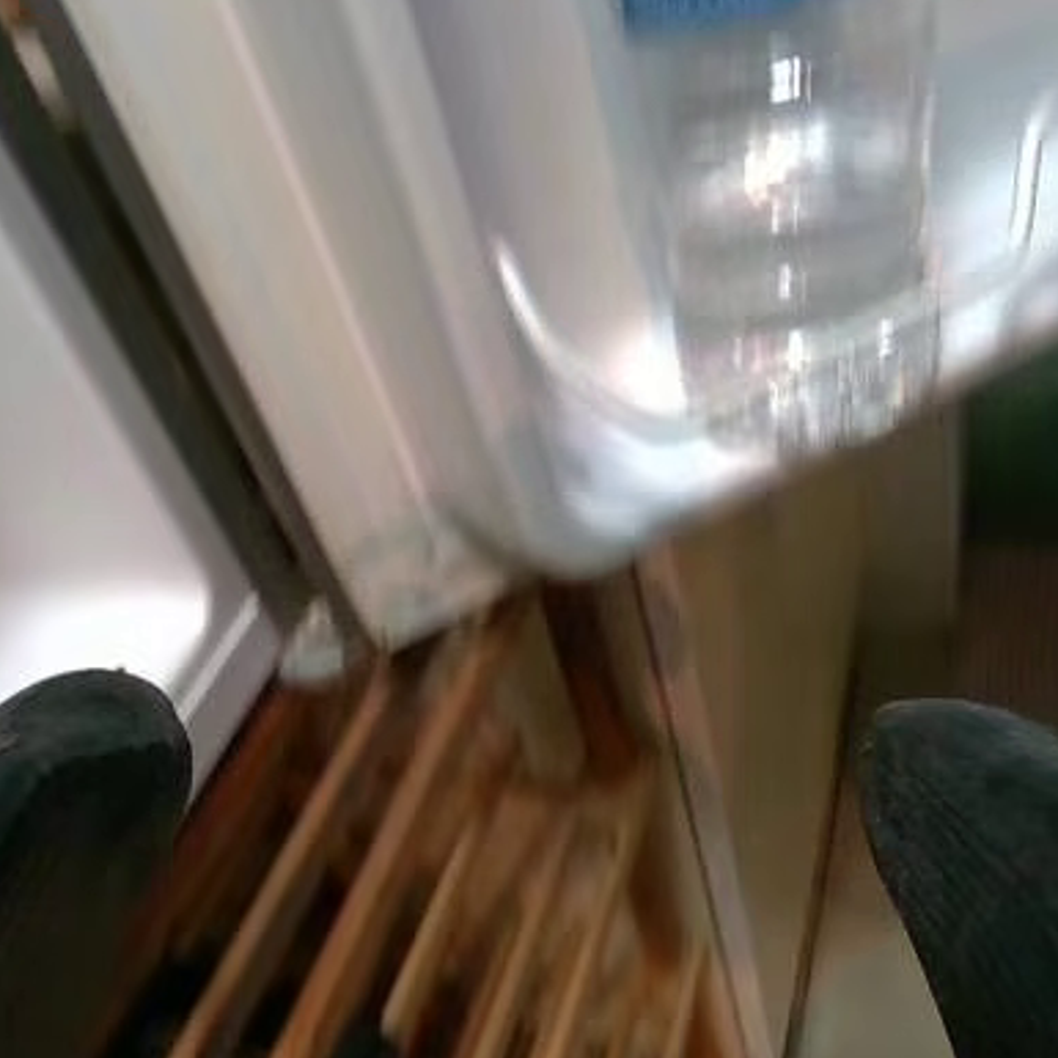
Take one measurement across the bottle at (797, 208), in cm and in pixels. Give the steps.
Physical span ≈ 5.9 cm
Edges: (657, 210), (924, 208)
Span in the image = √((924 - 657)² + (210 - 208)²) = 267 px
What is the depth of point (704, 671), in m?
0.515
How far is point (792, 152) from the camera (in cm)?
22.8
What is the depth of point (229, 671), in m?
0.343
